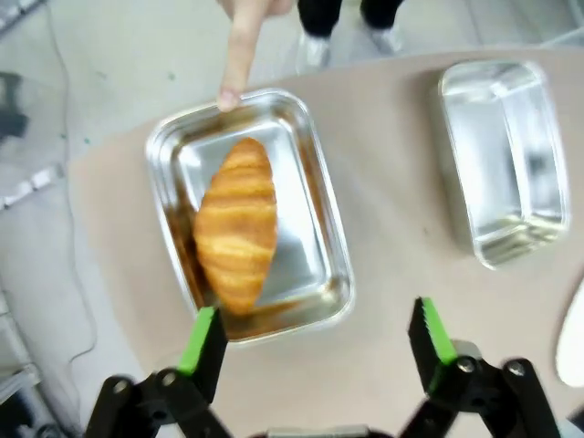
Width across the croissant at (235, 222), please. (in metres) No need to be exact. Best guess: 0.07 m.
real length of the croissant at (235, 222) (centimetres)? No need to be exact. Approximately 15 cm.
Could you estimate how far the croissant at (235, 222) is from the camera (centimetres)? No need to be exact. Its depth is about 25 cm.
